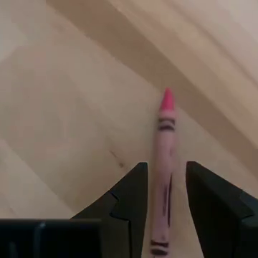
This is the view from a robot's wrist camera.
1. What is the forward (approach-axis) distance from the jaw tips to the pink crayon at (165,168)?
Roughly 0.3 inches.
